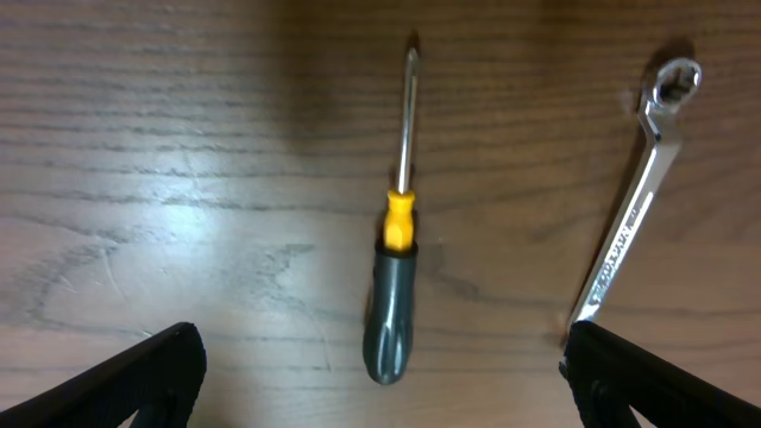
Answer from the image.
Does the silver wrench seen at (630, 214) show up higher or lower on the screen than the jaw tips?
Higher
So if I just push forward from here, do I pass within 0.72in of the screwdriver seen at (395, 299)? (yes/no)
No
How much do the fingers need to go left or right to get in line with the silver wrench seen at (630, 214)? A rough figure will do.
0.11m to the right
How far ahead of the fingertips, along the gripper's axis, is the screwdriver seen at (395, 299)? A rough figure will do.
Approx. 0.06m
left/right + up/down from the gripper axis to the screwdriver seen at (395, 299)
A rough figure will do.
0.01m to the right / 0.03m down
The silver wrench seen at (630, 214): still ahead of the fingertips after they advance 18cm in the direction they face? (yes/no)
No
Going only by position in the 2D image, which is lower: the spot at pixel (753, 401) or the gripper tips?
The spot at pixel (753, 401)
